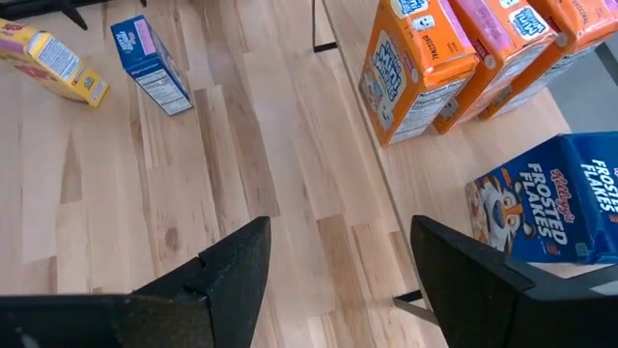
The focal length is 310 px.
* **hand move to the orange cereal box seen at (582, 20):** 16.4 cm right, 7.8 cm up and 13.0 cm forward
* **the blue cereal box seen at (544, 199) offset from gripper (L/R):** 13.5 cm right
* **the blue cereal box seen at (544, 199) forward distance from tips along the approach axis:** 8.4 cm
